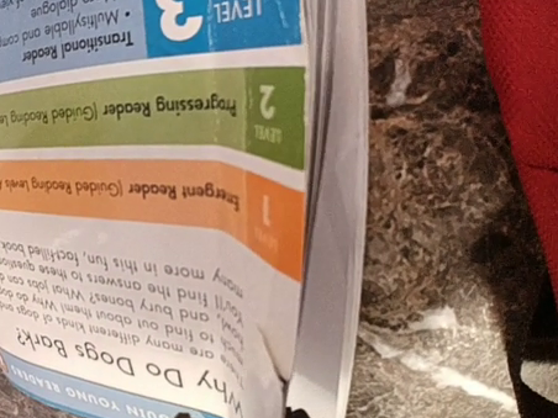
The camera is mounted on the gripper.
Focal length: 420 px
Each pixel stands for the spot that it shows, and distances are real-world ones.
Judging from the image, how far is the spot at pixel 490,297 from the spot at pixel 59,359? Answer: Around 13.9cm.
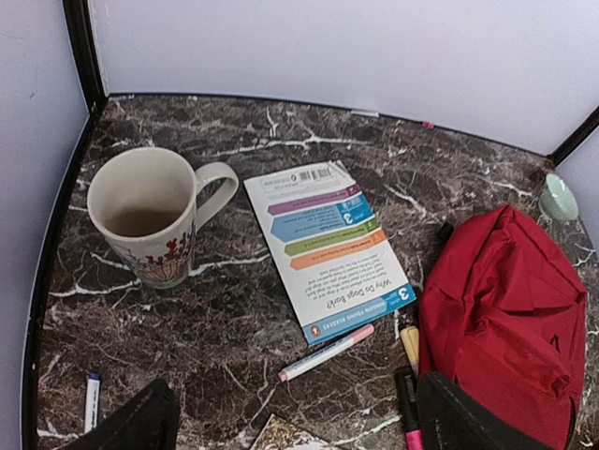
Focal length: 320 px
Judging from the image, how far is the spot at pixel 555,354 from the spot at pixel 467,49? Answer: Around 53.3cm.
